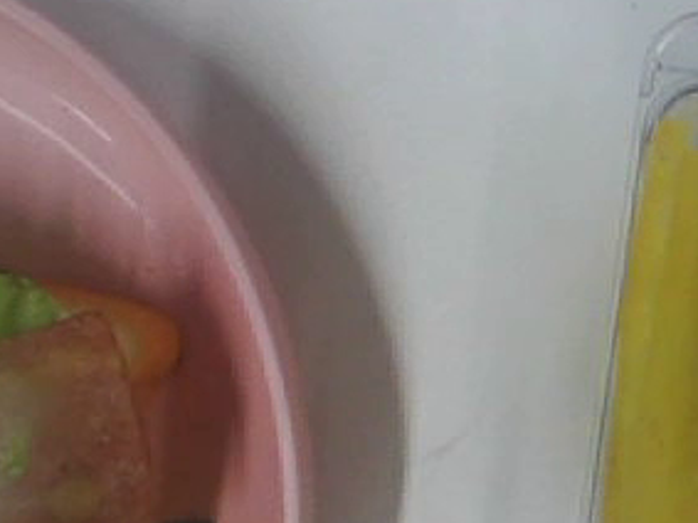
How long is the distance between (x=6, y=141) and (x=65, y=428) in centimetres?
6.4

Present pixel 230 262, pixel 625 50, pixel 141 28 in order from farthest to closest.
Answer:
pixel 141 28 > pixel 625 50 > pixel 230 262

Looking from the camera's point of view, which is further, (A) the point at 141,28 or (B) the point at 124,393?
(A) the point at 141,28

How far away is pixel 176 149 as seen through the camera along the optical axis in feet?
0.703

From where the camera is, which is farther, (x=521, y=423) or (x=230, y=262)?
(x=521, y=423)

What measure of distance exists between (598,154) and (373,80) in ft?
0.152

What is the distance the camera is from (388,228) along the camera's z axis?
242mm

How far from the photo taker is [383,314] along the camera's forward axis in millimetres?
242

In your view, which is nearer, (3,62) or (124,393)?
(124,393)

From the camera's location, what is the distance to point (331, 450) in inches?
9.63

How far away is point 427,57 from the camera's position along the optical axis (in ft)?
0.789

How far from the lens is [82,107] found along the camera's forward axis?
0.787 ft

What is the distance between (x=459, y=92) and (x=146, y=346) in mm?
76

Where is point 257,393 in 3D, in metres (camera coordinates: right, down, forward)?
(-0.017, 0.024, 0.232)

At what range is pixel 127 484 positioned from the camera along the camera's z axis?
0.713 ft

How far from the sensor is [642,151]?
22.6 cm

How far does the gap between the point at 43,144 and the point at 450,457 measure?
100mm

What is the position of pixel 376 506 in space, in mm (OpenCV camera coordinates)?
(5, 48, 242)

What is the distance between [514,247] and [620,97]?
3.5cm

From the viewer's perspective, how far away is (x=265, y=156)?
0.813 feet

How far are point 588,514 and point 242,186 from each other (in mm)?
93

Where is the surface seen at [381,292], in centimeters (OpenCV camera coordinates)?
(0.6, 0.6, 24.2)

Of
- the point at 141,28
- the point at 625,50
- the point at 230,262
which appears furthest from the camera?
the point at 141,28
